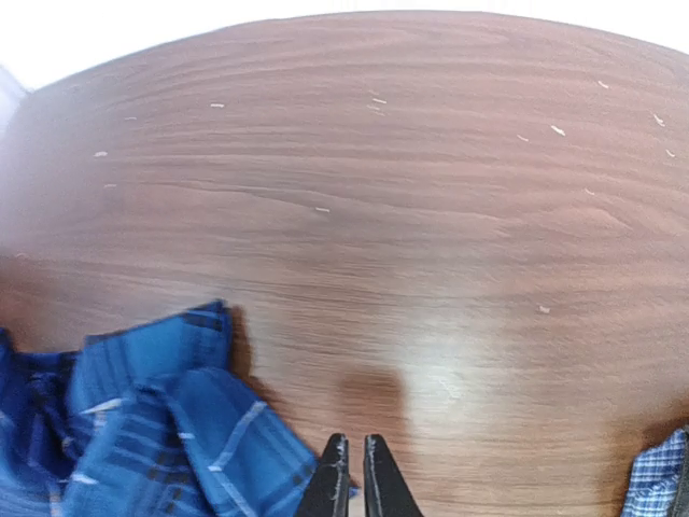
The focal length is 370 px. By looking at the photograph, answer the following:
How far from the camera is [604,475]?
145 millimetres

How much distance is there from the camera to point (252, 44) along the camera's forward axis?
32.2cm

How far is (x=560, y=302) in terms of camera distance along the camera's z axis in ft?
0.613

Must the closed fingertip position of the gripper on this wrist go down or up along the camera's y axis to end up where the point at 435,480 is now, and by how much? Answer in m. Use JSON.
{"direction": "down", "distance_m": 0.064}

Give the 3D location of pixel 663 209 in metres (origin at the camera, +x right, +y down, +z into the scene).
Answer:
(0.225, -0.034, 0.193)

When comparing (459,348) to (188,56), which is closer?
(459,348)

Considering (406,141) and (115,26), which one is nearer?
(406,141)

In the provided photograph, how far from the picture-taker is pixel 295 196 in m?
0.241

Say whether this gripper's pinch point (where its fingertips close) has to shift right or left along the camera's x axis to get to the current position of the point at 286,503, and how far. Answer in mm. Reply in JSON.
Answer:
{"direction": "left", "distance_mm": 34}

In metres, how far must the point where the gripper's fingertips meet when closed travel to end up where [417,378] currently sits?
0.101

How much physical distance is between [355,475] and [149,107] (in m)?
0.372

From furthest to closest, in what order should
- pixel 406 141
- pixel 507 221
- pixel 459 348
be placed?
pixel 406 141 → pixel 507 221 → pixel 459 348

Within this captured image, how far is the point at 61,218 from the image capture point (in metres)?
0.283

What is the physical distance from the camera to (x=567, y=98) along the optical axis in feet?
0.783

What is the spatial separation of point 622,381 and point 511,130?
183 millimetres

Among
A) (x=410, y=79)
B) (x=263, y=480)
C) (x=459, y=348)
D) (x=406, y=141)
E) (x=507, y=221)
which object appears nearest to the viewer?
(x=263, y=480)

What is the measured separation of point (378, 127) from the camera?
0.252 m

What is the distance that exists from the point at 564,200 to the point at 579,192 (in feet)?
0.050

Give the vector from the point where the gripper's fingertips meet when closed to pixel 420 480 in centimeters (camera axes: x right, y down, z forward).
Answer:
(3.6, 6.4, 7.3)

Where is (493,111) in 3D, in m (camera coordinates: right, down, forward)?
(0.107, -0.108, 0.243)

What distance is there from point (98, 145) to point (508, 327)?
40.7 centimetres

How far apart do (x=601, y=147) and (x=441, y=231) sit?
147mm

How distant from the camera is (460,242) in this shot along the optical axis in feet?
0.690

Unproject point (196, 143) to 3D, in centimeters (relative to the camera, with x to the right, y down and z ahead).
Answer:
(-12.9, -9.4, 27.8)

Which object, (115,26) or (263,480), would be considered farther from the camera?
(115,26)

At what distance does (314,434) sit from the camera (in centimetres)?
18.3

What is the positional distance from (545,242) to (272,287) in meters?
0.169
